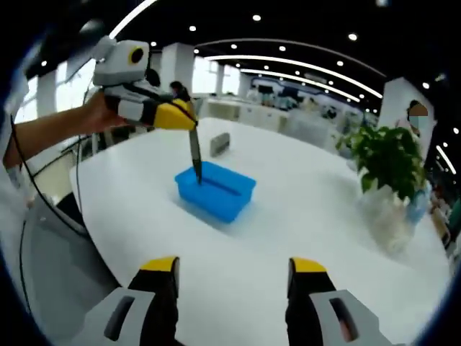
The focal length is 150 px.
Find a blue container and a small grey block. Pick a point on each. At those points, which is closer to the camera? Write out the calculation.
Blue container: at (217, 190), depth ≈ 41.4 cm
Small grey block: at (220, 143), depth ≈ 58.3 cm
Depths: 41.4 < 58.3
Answer: blue container
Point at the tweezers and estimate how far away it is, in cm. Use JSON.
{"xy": [195, 154], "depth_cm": 18.4}
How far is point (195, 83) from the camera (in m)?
3.781
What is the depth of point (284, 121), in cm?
235.9
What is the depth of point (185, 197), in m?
0.366
